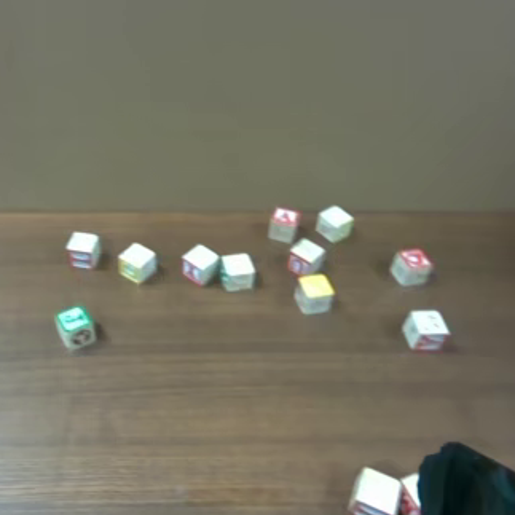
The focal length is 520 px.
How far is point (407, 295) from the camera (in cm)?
59.3
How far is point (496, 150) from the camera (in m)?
0.632
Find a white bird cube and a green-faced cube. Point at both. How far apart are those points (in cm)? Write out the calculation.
White bird cube: pixel (428, 334), depth ≈ 52.0 cm
Green-faced cube: pixel (77, 327), depth ≈ 51.8 cm
Offset across the image ≈ 35.3 cm
Depth offset = 52.0 − 51.8 = 0.2 cm
Total distance = √(offset across the image² + depth offset²) = √(35.3² + 0.2²) = 35.3 cm
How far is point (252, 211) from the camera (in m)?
0.695
